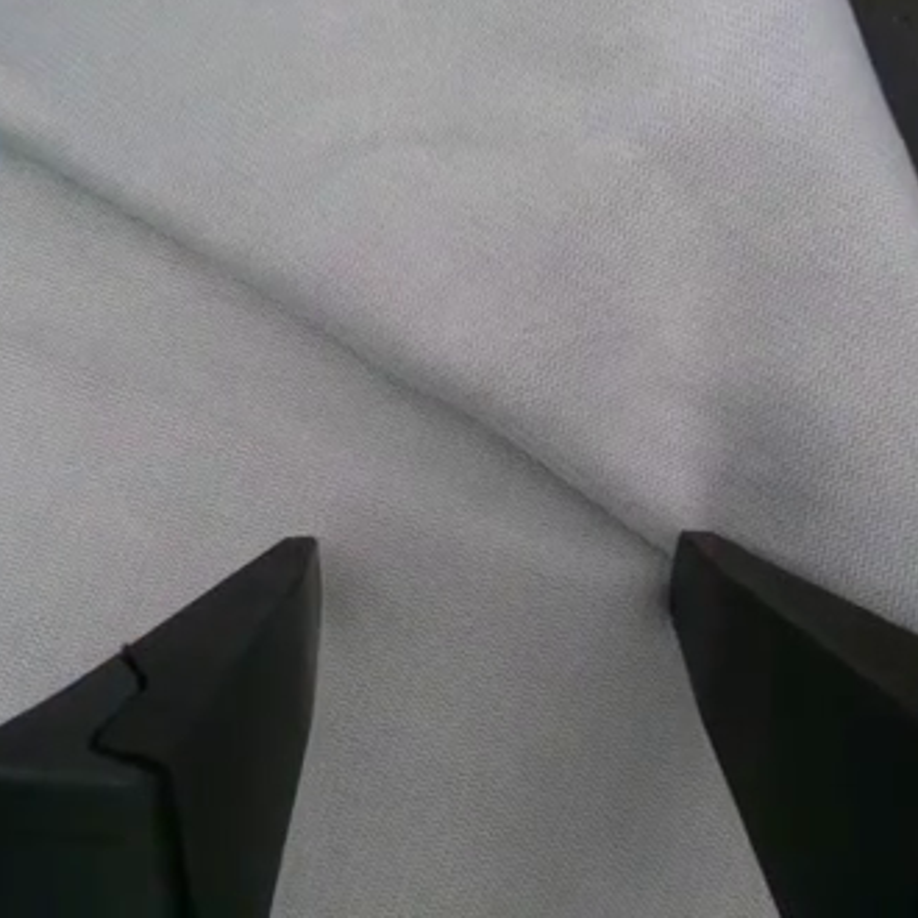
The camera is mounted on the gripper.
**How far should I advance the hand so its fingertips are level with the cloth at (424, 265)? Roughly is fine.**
2 cm

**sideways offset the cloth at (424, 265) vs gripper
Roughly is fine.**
Left 1 cm

